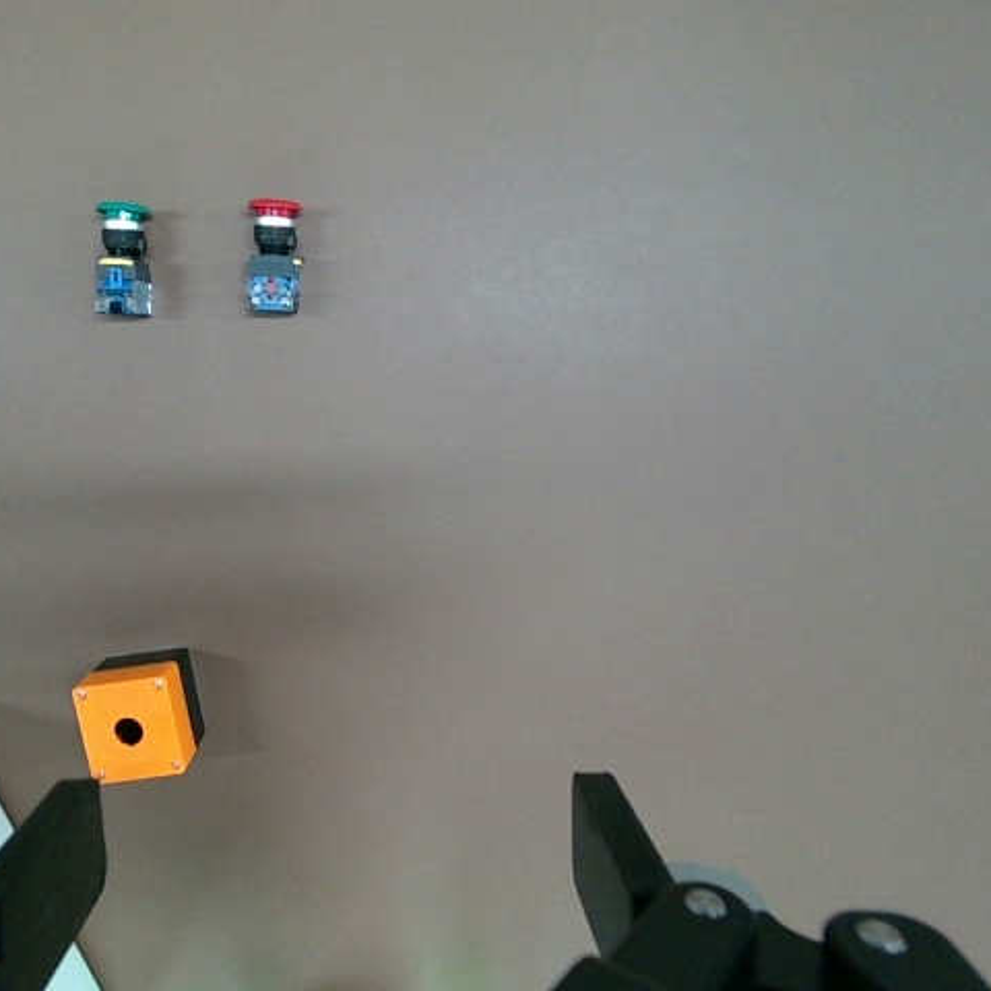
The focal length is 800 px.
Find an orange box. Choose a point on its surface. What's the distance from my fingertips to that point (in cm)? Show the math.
Where the fingertips would meet: at (338, 789), depth ~ 16.4 cm
Orange box: at (135, 707), depth ~ 59.0 cm
Forward = object depth - fingertip depth = 59.0 - 16.4 = 42.6 cm
Right of the fingertips ~ -17.9 cm
Down from the fingertips ~ 9.5 cm
Distance = sqrt(forward**2 + right**2 + down**2) = sqrt(42.6**2 + (-17.9)**2 + 9.5**2) = 47.2 cm
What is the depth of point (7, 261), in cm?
59.9
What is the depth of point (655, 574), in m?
0.63
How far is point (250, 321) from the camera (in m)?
0.60
